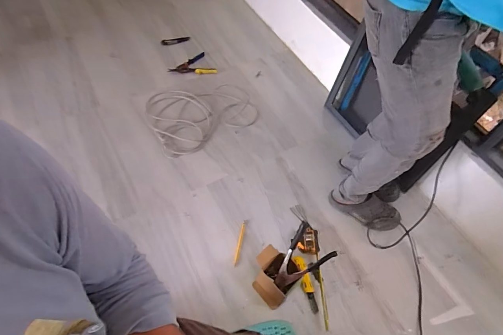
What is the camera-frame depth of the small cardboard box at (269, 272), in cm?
103.5
